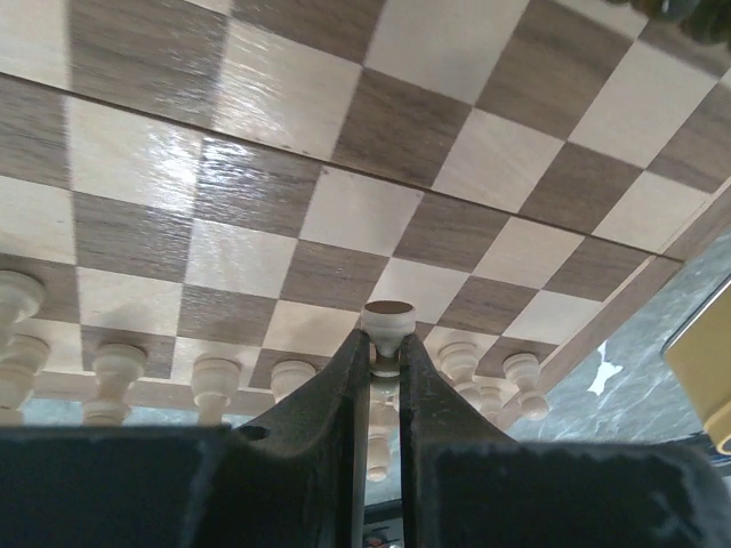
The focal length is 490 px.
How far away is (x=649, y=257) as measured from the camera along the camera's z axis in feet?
0.567

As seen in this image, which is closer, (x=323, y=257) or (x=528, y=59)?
(x=528, y=59)

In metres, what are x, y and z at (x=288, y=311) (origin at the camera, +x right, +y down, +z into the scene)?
(-0.027, 0.013, 0.180)

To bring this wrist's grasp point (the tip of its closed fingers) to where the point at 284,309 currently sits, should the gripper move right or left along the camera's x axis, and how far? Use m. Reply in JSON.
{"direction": "left", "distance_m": 0.036}

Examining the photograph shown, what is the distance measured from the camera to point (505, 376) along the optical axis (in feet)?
0.741

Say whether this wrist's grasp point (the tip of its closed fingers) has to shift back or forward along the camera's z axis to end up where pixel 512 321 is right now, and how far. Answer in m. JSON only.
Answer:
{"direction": "forward", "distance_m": 0.046}

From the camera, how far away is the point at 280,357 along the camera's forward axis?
20.1 centimetres

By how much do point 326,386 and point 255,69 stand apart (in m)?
0.074

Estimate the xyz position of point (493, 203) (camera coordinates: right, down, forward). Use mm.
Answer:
(40, -22, 150)

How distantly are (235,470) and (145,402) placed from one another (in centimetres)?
20.5

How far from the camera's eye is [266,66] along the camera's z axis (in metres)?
0.116

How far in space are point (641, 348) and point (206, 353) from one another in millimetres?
227

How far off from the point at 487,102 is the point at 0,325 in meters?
0.149

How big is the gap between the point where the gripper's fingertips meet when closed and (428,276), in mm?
32

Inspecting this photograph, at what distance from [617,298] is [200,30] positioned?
0.170 m

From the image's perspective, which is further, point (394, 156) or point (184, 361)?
point (184, 361)

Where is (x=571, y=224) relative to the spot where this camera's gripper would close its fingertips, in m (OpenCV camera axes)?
(0.061, -0.035, 0.009)

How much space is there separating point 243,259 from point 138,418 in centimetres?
16.0

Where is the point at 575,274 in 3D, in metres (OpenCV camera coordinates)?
(0.078, 0.000, 0.177)

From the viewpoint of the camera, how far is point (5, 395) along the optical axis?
0.545ft

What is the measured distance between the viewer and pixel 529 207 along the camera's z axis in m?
0.152

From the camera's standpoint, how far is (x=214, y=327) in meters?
0.184

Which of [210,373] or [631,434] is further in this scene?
[631,434]

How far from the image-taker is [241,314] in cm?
18.0

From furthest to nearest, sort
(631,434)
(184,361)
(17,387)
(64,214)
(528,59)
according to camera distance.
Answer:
1. (631,434)
2. (184,361)
3. (17,387)
4. (64,214)
5. (528,59)

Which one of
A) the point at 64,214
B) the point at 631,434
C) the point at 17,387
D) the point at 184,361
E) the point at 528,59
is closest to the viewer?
the point at 528,59

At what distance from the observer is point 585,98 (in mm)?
126
